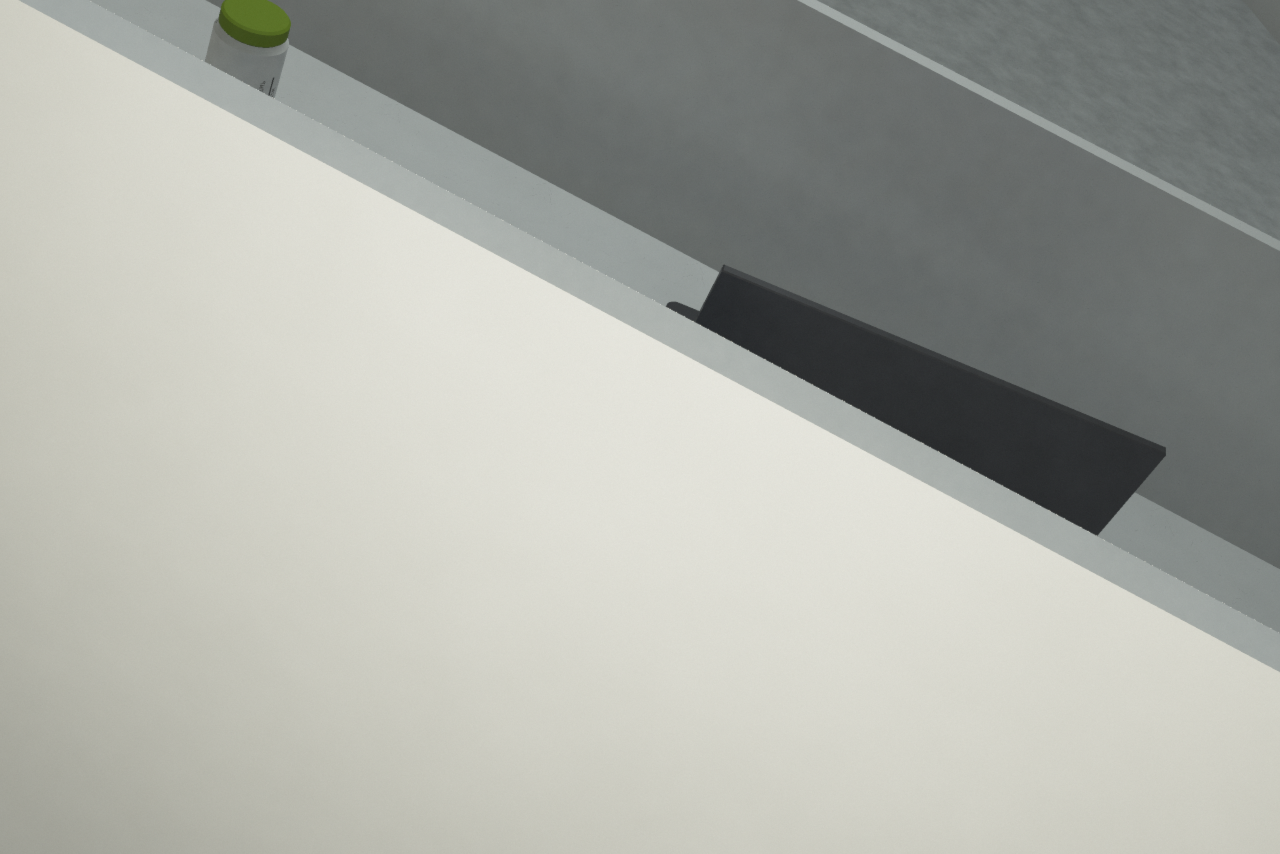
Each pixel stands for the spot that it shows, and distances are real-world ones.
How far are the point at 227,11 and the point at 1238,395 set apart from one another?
97.5 centimetres

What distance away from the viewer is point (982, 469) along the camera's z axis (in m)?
1.31

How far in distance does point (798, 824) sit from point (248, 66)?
0.94 m

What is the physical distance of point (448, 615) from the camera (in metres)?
0.68

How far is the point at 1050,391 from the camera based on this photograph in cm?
172.6

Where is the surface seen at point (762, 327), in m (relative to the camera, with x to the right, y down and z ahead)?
(0.087, -0.071, 1.261)

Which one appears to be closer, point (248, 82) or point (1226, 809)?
point (1226, 809)

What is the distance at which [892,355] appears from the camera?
125.4cm

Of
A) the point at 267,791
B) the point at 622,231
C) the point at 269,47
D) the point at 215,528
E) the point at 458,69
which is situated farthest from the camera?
the point at 458,69

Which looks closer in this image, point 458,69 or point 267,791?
point 267,791

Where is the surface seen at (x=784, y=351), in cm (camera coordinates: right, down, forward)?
(10.4, -5.4, 127.2)

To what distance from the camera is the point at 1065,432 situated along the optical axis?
4.169ft

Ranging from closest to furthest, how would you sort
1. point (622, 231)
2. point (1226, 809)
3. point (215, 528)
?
point (1226, 809) → point (215, 528) → point (622, 231)

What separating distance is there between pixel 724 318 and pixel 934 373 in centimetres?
15.4

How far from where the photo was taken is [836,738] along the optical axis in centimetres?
64.5

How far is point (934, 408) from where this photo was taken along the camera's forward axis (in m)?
1.28

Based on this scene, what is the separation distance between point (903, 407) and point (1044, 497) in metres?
0.13

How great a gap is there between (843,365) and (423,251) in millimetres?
713

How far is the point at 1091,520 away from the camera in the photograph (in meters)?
1.32

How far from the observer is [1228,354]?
1.65m

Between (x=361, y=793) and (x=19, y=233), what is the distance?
27.1 cm

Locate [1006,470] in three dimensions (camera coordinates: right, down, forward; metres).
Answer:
(0.271, 0.032, 1.307)
